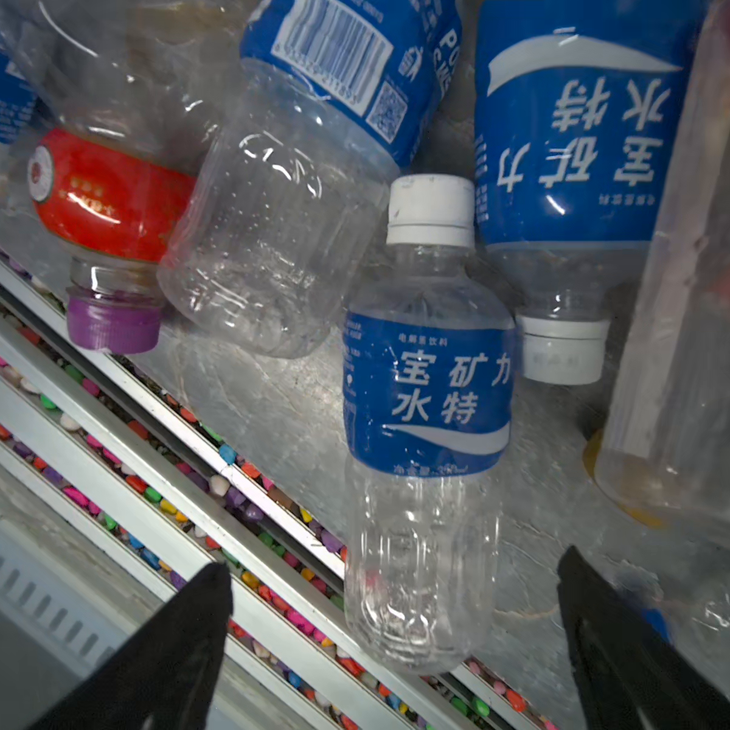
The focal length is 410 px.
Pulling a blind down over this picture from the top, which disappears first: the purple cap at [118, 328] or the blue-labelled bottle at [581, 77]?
The blue-labelled bottle.

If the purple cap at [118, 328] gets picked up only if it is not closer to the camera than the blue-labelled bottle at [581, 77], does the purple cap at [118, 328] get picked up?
Yes.

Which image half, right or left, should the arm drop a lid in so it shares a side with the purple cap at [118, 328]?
Left.

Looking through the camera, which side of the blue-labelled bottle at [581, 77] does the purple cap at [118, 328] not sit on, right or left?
Right.

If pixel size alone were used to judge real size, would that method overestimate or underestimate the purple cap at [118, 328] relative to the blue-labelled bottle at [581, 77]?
Underestimate.

